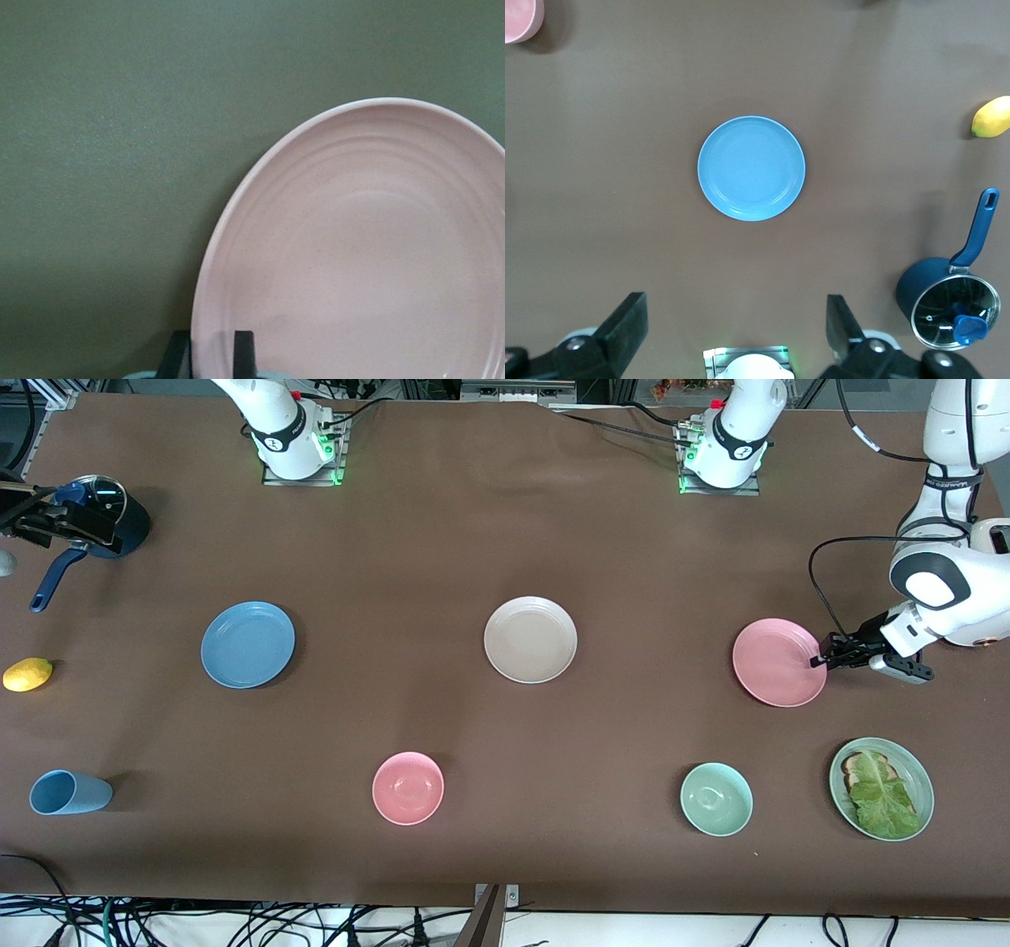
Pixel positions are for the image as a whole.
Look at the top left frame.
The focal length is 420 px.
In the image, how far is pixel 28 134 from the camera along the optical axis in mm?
155

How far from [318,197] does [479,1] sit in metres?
0.17

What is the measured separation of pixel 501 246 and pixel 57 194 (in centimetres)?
20.6

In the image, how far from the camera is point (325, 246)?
0.18 meters

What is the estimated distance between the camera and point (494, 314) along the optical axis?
0.21 m

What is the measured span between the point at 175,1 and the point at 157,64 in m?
0.03

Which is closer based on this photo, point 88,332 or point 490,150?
point 88,332

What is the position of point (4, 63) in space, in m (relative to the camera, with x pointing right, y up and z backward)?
(-0.094, 0.048, -0.154)

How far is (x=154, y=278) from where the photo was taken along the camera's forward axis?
0.552ft

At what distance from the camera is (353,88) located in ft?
0.69

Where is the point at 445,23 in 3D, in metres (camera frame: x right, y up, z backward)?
(0.109, 0.094, -0.237)

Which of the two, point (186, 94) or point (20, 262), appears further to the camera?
point (186, 94)

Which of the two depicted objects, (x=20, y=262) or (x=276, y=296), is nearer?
(x=20, y=262)

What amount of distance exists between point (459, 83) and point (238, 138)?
0.14m

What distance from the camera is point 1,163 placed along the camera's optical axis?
0.15m

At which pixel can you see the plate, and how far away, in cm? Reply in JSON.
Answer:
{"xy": [380, 269], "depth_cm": 19.1}

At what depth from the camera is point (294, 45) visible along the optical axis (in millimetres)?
201

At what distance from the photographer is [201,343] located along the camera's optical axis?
0.479 ft
